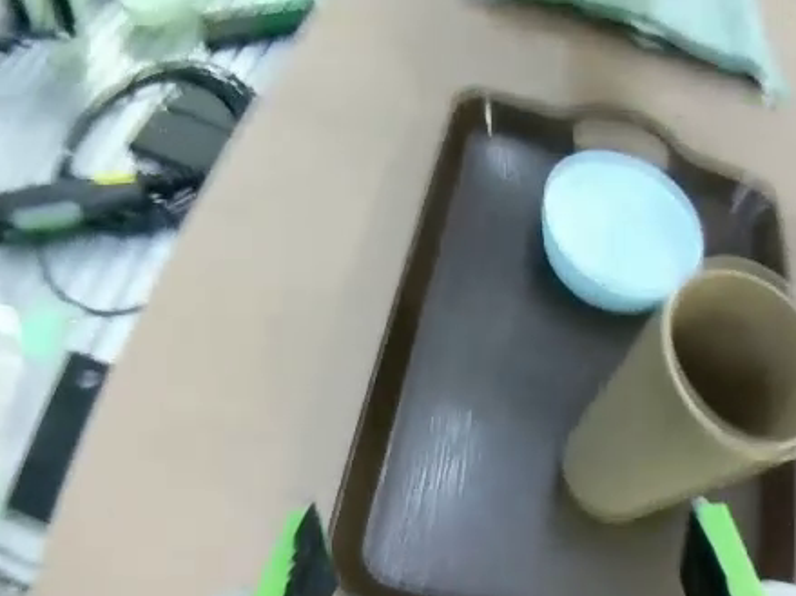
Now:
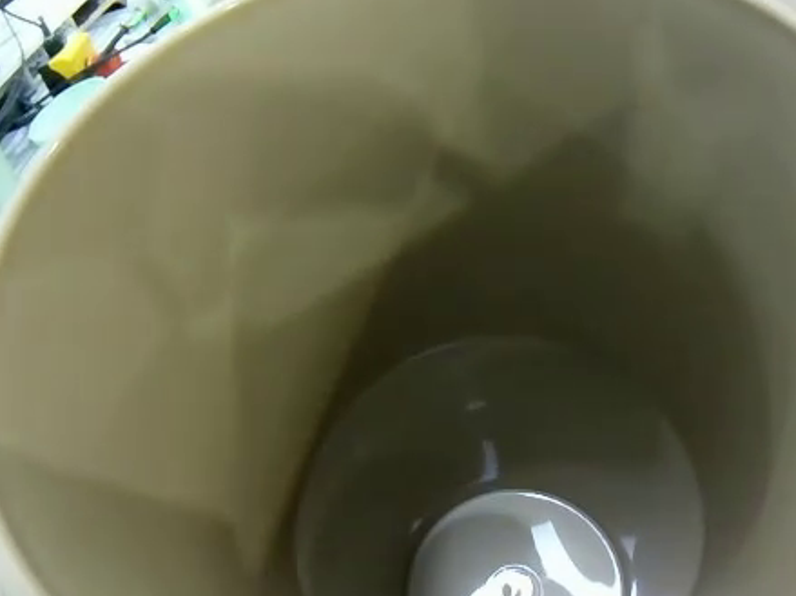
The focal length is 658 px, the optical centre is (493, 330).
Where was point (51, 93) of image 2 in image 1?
out of view
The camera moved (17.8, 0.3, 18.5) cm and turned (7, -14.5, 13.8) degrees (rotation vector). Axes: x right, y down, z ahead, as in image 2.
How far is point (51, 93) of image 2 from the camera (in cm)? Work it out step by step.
In image 1: out of view, so can't triangulate
Depth ≈ 68.0 cm
